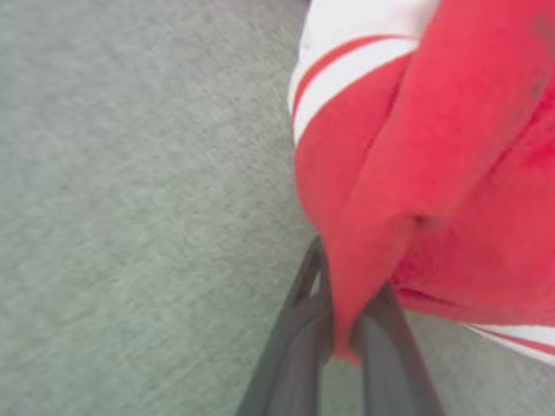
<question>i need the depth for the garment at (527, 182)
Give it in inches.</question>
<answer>3.2 inches.</answer>
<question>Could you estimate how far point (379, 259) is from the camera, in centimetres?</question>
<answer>7.1 centimetres.</answer>
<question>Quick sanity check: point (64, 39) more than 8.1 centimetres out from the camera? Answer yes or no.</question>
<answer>Yes.</answer>
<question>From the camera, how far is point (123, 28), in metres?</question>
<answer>0.144 metres.</answer>
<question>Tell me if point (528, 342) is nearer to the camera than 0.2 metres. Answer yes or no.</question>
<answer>Yes.</answer>
